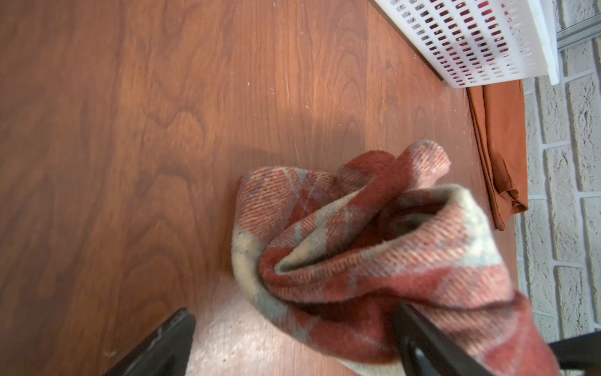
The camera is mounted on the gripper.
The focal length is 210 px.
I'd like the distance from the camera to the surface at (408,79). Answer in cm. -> Its depth is about 25.7 centimetres.
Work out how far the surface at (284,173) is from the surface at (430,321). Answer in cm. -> That's roughly 9.6 centimetres.
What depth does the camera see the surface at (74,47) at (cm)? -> About 9.0 centimetres.
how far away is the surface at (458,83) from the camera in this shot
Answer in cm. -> Depth: 30.0 centimetres.
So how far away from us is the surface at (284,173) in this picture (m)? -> Depth: 0.131 metres.
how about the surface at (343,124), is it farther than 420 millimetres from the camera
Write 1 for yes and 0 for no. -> 0
